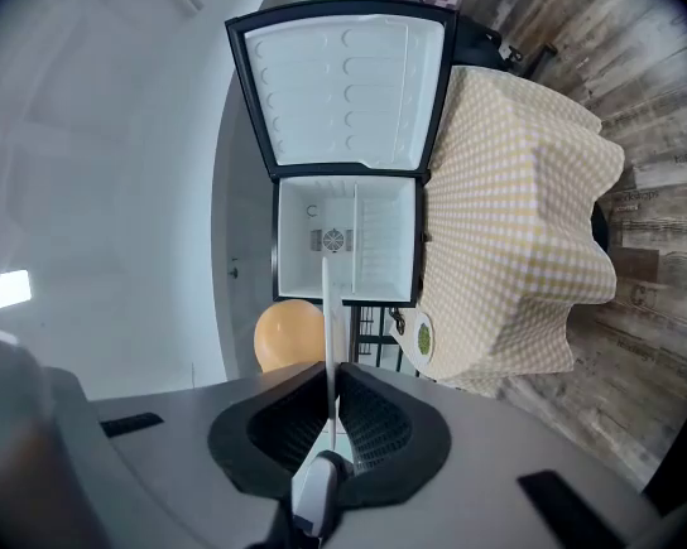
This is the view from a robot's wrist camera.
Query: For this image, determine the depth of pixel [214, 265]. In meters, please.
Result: 1.416 meters
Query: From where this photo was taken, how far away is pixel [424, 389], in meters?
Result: 0.074 meters
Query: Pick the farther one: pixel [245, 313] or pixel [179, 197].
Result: pixel [245, 313]
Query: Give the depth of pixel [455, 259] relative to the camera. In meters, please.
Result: 0.400 meters
